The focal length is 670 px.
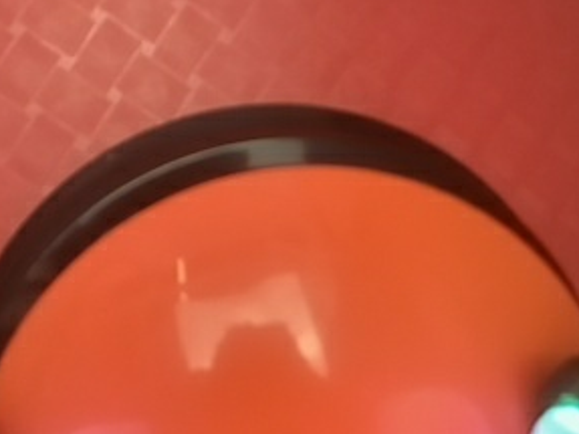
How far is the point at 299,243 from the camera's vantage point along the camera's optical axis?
6.5 cm

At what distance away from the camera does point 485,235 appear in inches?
2.70

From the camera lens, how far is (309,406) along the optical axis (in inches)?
2.59

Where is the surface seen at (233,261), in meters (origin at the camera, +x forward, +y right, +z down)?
(0.064, -0.005, 0.004)

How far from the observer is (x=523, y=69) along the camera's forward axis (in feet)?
0.334

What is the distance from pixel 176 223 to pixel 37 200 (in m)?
0.036

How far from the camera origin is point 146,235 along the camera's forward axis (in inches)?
2.47

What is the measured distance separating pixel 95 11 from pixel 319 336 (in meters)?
0.056

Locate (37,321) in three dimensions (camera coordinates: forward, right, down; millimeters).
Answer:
(62, -24, 10)

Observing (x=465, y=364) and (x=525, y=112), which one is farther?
(x=525, y=112)

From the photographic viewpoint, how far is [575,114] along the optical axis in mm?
104

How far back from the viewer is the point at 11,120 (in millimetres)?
89

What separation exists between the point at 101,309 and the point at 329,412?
25 millimetres

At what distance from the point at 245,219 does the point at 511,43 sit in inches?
2.34

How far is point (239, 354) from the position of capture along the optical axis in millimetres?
65

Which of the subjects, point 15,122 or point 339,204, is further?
point 15,122

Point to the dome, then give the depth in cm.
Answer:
(261, 362), 6.5 cm
